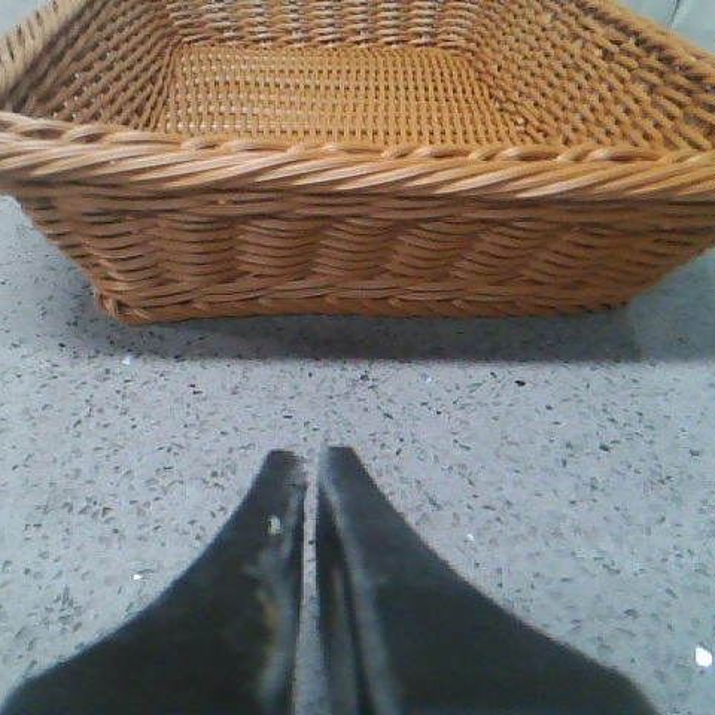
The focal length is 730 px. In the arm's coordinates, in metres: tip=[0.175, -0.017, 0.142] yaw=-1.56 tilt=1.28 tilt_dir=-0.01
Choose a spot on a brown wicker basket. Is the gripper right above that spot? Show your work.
Brown wicker basket: at (355, 166)
Spot straight below the gripper: (288, 672)
Offset right in the image: about 0.010 m
Offset up in the image: about 0.083 m
Image right, in the arm's axes = (cos(yaw), sin(yaw)) = (cos(-1.56), sin(-1.56)) = (0.011, -1.000)
Image up, in the arm's axes = (-sin(yaw), cos(yaw)) = (1.000, 0.011)
Move = offset right * image right + offset up * image up = 0.010 * (0.011, -1.000) + 0.083 * (1.000, 0.011) = (0.083, -0.009) m
New position = tip + move = (0.175, -0.017) + (0.083, -0.009) = (0.258, -0.026) m
Length of the move = sqrt(0.083^2 + (-0.009)^2) = 0.083 m
Lined up (within 0.02 m)? 0.083 >= 0.02, so no
